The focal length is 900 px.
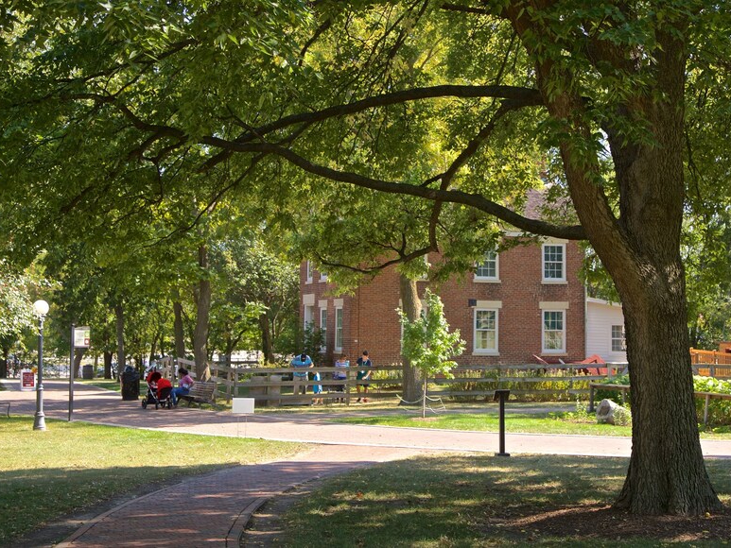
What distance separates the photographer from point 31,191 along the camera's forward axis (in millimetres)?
11043

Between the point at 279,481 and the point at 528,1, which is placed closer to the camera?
the point at 528,1

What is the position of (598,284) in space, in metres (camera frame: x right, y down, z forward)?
(4.03, 0.19, 15.70)

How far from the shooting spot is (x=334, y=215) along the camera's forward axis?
15.2 m

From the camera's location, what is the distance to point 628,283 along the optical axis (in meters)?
8.98

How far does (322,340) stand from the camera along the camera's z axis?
3797cm

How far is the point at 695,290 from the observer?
14833mm

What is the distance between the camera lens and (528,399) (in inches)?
1200

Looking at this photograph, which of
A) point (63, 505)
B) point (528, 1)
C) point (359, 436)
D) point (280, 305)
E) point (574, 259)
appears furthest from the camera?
point (280, 305)

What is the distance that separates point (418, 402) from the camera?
28697 millimetres

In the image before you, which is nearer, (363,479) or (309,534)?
(309,534)

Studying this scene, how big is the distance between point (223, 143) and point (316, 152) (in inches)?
111

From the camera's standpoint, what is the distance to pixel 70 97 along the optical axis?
9795 millimetres

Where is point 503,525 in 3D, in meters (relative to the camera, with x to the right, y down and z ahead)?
(1.38, 2.53, 9.07)

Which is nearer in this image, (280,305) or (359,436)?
(359,436)

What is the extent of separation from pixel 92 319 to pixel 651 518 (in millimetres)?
42793

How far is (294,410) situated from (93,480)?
48.7 feet

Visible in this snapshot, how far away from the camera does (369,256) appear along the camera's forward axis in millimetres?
15802

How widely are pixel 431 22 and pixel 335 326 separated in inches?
937

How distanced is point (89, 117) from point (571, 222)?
10.9 metres

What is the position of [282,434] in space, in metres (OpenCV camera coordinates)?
(-1.91, 3.67, 20.61)

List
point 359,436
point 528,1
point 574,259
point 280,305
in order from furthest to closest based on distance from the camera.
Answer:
point 280,305, point 574,259, point 359,436, point 528,1

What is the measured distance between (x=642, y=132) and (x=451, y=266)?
718 centimetres
